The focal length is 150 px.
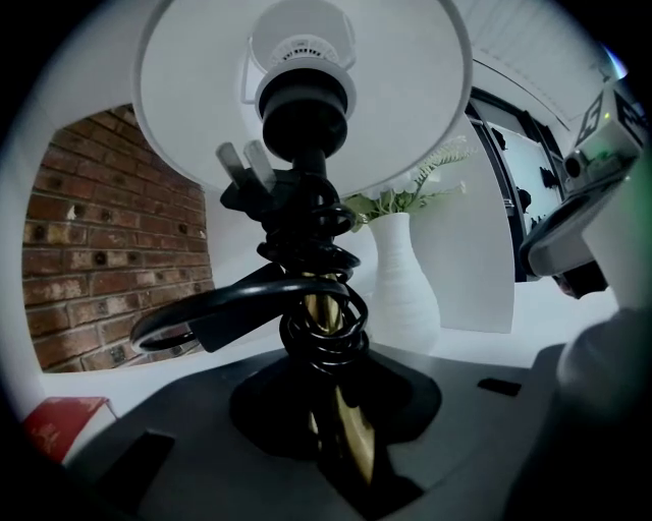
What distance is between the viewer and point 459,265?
196 millimetres

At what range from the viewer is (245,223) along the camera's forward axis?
580 millimetres

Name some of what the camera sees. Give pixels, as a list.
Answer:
- shade (408, 92)
- brass stem (324, 315)

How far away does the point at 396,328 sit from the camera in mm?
172

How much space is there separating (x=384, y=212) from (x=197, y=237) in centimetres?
69.4

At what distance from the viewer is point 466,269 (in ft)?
0.62

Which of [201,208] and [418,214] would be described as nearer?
[418,214]

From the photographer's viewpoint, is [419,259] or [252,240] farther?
[252,240]

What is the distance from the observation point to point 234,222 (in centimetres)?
57.7

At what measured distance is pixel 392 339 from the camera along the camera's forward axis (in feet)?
0.58

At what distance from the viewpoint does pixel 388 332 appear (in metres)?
0.18

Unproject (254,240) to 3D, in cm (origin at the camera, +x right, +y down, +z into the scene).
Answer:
(-29.6, -8.5, 58.0)

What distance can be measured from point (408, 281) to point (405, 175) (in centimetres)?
12.0

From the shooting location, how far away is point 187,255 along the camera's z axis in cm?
46.0

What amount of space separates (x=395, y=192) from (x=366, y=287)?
1.145 ft

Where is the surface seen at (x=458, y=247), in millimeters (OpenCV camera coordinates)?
(201, -22, 194)

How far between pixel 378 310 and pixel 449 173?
235 millimetres

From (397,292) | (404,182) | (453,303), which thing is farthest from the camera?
(453,303)
